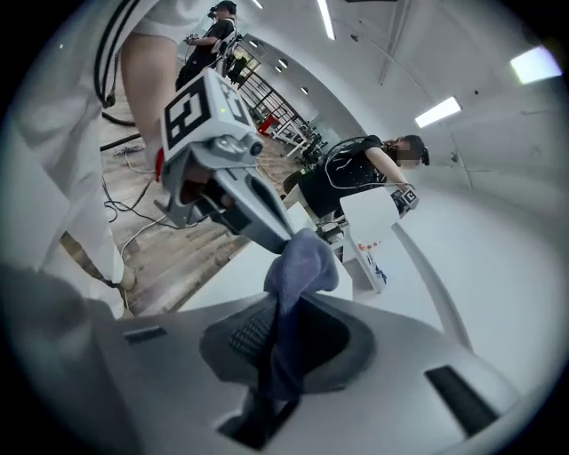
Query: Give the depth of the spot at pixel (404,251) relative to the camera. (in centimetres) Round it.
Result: approx. 179 cm
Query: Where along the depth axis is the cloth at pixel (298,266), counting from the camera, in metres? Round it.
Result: approx. 0.11 m
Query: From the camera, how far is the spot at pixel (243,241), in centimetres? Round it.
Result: approx. 125 cm
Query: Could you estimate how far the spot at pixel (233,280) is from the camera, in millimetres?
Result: approx. 259 mm
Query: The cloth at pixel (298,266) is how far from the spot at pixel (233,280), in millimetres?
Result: approx. 214 mm
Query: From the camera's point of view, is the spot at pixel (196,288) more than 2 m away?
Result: no
